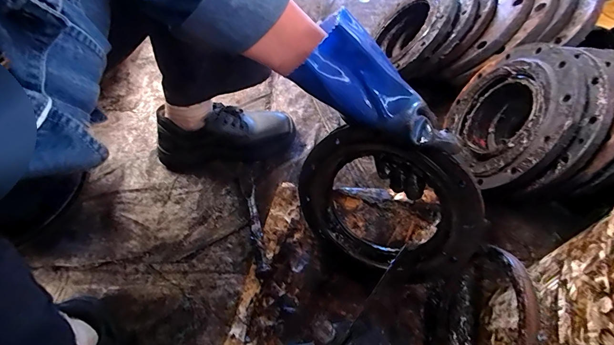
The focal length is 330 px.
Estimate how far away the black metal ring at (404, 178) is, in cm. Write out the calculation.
Edge pixels: (299, 176), (483, 234)
Real size ≈ 26.1 cm
Apparent size = √((483 - 299)² + (234 - 176)²) = 193 px
Depth = focal length · real size / apparent size = 330 · 26.1 / 193 = 44.6 cm
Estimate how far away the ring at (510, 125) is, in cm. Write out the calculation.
Edge pixels: (469, 164), (593, 70)
Real size ≈ 25.1 cm
Apparent size = √((593 - 469)² + (164 - 70)²) = 156 px
Depth = focal length · real size / apparent size = 330 · 25.1 / 156 = 53.1 cm
